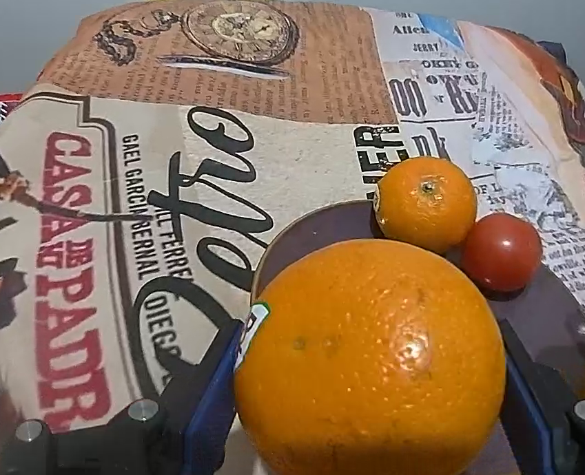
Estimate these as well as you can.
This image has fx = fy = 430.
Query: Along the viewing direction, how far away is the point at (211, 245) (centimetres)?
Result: 25.4
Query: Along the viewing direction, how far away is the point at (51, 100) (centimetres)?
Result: 29.8
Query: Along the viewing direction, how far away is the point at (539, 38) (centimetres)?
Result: 120.2
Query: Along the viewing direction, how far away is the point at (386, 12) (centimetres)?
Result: 46.0
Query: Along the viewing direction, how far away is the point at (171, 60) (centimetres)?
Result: 35.9
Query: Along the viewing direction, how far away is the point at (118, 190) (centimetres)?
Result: 27.9
